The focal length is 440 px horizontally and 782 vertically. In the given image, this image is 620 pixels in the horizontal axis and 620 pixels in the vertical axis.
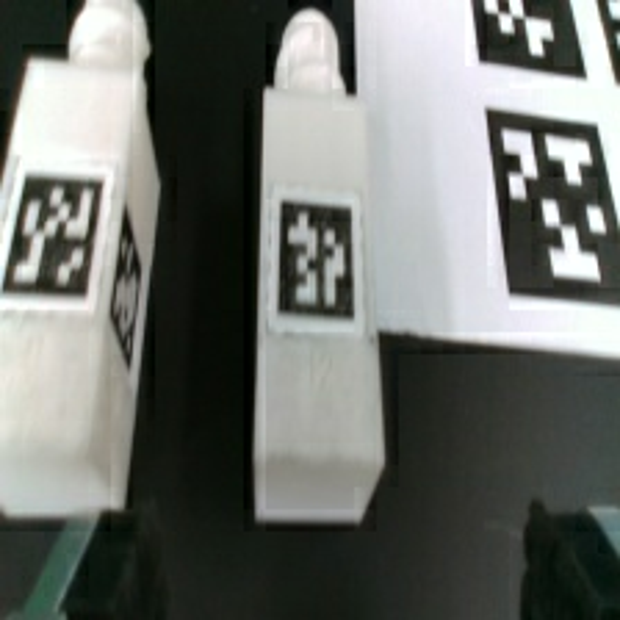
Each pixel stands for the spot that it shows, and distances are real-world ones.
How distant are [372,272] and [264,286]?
1.11 inches

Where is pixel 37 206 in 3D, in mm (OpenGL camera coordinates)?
(-69, 14, -110)

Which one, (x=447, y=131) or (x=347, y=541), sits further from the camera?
(x=447, y=131)

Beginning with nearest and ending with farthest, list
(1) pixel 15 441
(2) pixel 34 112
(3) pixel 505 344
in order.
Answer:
(1) pixel 15 441
(2) pixel 34 112
(3) pixel 505 344

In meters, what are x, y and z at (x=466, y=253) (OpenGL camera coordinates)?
(0.054, 0.010, -0.155)

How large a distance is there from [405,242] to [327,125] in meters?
0.042

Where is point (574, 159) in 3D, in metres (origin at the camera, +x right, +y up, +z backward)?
(0.102, 0.032, -0.173)

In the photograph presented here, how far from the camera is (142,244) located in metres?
0.133

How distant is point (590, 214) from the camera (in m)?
0.166

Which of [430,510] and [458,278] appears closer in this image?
[430,510]

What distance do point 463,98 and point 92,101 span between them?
0.134m

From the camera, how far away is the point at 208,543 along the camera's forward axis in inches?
4.72

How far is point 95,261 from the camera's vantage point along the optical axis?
10.8 centimetres

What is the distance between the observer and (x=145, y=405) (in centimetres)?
12.9

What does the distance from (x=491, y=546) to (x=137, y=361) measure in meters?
0.108

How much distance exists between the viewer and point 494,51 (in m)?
0.186

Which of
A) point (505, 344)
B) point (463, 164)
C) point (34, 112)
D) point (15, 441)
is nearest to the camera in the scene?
point (15, 441)

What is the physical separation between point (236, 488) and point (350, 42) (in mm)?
111

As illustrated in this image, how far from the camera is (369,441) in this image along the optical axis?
101 millimetres

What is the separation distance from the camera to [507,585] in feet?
0.409

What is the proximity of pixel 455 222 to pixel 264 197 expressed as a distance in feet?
0.249

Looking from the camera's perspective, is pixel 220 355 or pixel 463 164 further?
pixel 463 164

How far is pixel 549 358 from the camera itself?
0.481 feet
